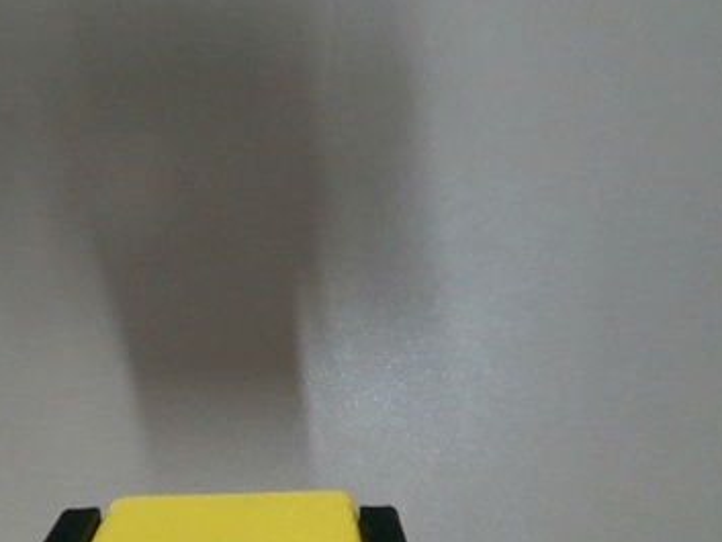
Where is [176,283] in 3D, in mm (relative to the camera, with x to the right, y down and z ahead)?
(-56, 4, 235)

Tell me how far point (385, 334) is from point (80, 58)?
0.121 meters

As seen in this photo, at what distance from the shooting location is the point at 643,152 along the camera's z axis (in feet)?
0.781

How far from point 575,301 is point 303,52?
0.359 ft

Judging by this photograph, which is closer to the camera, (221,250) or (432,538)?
(221,250)

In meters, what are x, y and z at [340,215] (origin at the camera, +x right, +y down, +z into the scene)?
(-0.006, -0.016, 0.235)

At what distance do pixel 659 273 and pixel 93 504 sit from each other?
18.8cm

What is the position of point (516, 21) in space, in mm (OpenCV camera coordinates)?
(44, -71, 229)

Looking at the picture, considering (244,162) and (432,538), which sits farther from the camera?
(432,538)

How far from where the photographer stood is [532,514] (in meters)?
0.256

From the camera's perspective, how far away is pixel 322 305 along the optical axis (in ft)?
0.784

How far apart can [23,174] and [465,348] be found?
142mm

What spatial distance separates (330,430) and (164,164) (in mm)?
95

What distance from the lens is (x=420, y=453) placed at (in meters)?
0.250

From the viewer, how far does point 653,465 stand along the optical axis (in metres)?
0.256

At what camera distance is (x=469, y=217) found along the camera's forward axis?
0.780 feet

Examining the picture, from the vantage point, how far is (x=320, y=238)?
9.27 inches

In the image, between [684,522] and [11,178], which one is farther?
[684,522]

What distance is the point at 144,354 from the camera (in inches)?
9.36

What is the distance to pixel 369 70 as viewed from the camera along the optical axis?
22.8 cm

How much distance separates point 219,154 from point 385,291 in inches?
2.51
